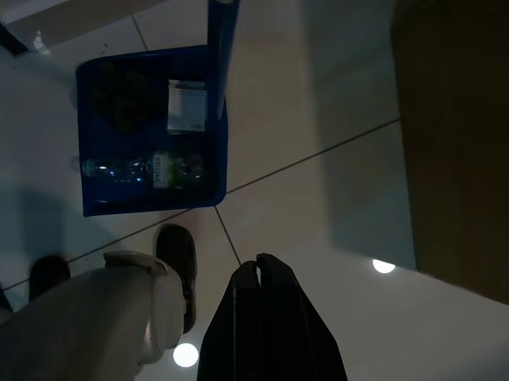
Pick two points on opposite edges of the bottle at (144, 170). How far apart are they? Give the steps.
Real span ≈ 20.3 cm
Edge pixels: (82, 170), (203, 170)
Span in pixels = 203 - 82 = 121 px
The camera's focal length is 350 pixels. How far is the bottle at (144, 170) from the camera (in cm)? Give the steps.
Distance from the camera = focal length × real span / span in pixels = 350 × 20.3 / 121 = 58.7 cm
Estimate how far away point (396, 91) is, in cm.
67.1
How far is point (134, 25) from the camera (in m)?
0.631
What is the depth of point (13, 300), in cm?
64.1
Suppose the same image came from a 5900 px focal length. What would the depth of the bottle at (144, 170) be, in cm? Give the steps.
Distance from the camera = focal length × real span / span in pixels = 5900 × 20.3 / 121 = 989.8 cm
